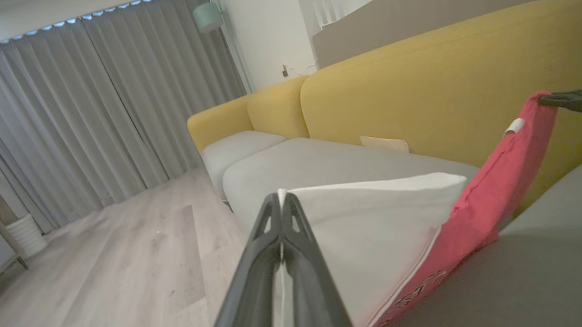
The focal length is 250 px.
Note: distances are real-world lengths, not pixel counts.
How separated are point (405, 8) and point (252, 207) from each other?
3.275 feet

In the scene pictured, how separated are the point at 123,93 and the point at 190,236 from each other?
2.39 m

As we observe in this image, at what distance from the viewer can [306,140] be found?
1.36 m

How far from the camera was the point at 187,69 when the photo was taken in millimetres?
3190

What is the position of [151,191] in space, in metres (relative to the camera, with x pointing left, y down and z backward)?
(1.744, 0.347, -2.964)

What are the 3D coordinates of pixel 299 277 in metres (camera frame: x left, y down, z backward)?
(-0.003, 0.033, -0.069)

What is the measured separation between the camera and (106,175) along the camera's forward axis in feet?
9.73

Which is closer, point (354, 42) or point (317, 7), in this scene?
point (354, 42)

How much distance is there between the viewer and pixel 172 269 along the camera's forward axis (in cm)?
122.3

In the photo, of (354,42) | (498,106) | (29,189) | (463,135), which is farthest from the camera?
(29,189)

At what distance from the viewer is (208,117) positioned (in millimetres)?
2533

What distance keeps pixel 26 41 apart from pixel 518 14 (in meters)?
3.96

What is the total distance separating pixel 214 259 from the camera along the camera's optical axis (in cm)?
120.2

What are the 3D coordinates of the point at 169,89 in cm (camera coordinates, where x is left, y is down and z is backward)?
(156.0, -95.8, -313.5)

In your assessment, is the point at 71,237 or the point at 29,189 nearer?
the point at 71,237

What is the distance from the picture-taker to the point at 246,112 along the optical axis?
2.61m

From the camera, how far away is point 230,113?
2.58 metres

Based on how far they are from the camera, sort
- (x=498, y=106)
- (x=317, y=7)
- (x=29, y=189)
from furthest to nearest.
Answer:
(x=29, y=189) > (x=317, y=7) > (x=498, y=106)

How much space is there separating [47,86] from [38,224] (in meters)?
1.66

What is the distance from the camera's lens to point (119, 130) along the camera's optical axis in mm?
2941

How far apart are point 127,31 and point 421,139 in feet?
11.26

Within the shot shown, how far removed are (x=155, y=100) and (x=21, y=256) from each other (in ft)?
7.00

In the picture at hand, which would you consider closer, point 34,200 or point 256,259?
point 256,259
